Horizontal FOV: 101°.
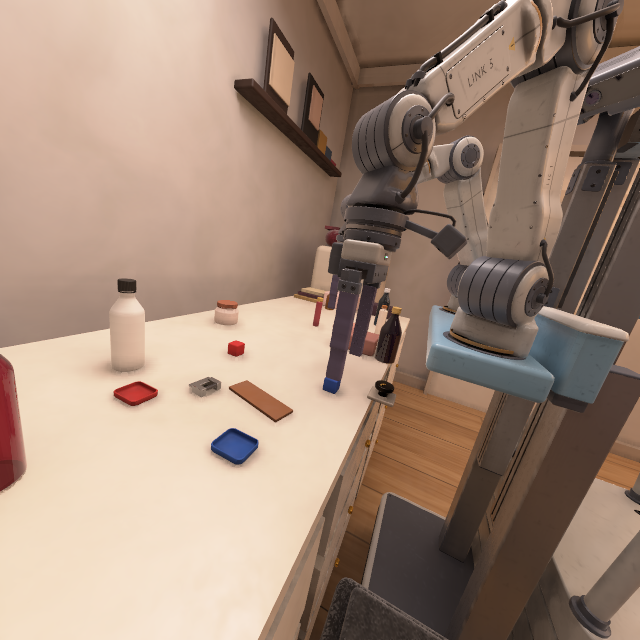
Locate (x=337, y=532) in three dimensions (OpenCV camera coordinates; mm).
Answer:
(47, 569, 698)

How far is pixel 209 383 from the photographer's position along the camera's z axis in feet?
1.88

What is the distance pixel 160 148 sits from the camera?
40.56 inches

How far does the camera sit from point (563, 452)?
0.46m

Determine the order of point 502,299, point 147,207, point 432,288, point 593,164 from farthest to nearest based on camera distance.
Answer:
point 432,288, point 147,207, point 593,164, point 502,299

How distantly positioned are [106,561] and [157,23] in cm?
148.6

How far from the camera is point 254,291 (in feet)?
6.00

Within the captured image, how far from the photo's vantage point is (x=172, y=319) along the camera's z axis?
0.94 m

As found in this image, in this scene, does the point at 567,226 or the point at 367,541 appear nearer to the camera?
the point at 567,226

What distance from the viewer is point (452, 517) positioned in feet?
2.84

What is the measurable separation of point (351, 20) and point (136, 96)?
6.309 feet

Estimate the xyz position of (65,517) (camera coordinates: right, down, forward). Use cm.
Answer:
(-28.0, 21.7, 28.7)

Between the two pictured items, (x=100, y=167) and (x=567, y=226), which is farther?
(x=100, y=167)

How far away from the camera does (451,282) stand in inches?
31.10

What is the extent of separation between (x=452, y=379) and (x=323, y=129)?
243.8 cm

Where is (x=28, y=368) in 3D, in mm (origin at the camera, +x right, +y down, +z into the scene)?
(-590, 98, 527)

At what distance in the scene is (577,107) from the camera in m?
0.34

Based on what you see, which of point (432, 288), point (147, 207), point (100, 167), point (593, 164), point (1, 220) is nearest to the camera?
point (593, 164)

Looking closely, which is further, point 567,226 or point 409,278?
point 409,278

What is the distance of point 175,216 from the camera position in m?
1.16

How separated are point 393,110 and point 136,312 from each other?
0.58 m

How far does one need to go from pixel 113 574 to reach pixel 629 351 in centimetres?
308.1

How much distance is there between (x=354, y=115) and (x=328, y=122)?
0.47 metres
